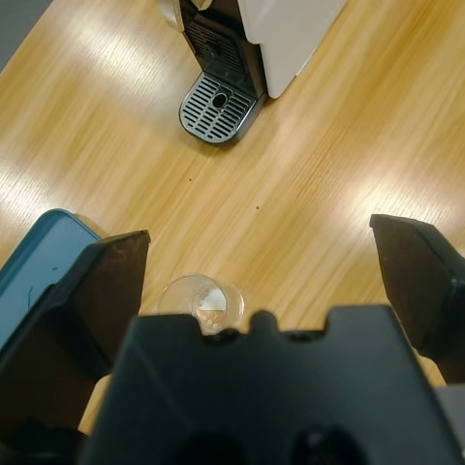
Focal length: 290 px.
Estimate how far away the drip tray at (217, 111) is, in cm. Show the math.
Real size ≈ 8.6 cm
Edges: (185, 98), (247, 125)
Size in pixels = √((247 - 185)² + (125 - 98)²) = 68 px
Distance from the camera = focal length × real size / size in pixels = 290 × 8.6 / 68 = 36.7 cm
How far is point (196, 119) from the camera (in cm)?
35.2
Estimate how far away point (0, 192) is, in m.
0.41
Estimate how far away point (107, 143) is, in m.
0.39
